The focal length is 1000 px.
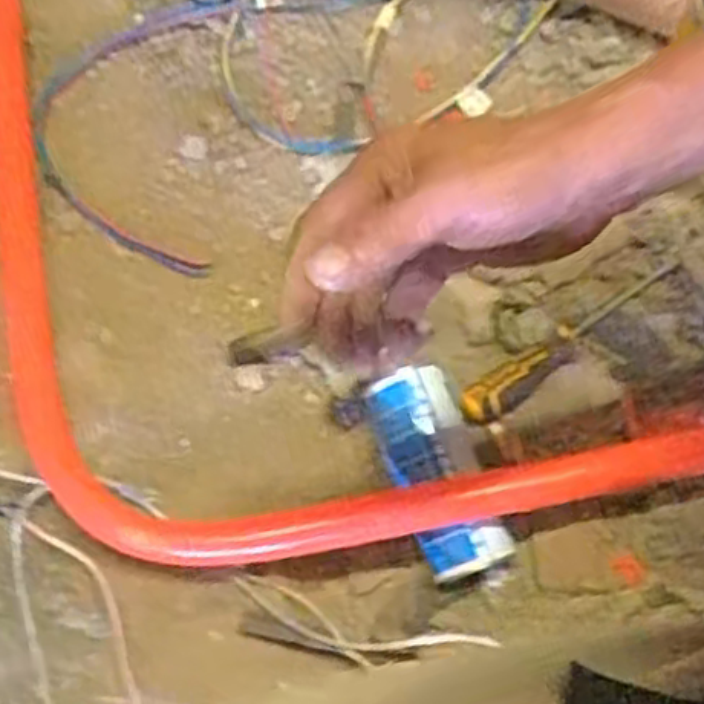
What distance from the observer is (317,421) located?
81.7cm

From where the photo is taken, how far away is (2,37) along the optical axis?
92.4cm

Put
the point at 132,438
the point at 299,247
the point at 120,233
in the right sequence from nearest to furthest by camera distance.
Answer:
the point at 299,247 < the point at 132,438 < the point at 120,233

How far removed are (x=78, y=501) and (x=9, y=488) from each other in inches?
2.69

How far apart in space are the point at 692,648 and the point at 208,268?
543 millimetres

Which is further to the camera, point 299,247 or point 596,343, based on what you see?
point 596,343

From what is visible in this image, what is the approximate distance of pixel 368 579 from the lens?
771 mm

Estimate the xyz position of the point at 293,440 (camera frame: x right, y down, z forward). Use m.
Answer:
(-0.048, 0.071, 0.810)

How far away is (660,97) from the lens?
400mm

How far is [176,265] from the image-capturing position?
875 millimetres

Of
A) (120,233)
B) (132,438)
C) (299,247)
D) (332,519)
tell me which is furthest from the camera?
(120,233)

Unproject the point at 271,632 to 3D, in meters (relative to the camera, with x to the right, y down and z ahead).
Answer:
(-0.057, 0.198, 0.703)

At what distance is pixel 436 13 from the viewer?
99.1cm

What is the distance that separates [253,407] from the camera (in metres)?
0.821

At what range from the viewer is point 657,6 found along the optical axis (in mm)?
953

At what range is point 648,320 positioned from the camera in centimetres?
84.1

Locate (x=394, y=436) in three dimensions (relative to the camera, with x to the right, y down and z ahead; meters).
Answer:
(0.031, 0.064, 0.750)

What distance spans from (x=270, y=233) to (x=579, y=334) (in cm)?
28.3

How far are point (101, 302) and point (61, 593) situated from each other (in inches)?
10.16

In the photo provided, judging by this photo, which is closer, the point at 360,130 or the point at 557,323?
the point at 557,323

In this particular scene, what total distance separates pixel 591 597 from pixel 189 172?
506 mm

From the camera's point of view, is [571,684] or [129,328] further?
[129,328]

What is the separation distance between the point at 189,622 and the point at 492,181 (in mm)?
450
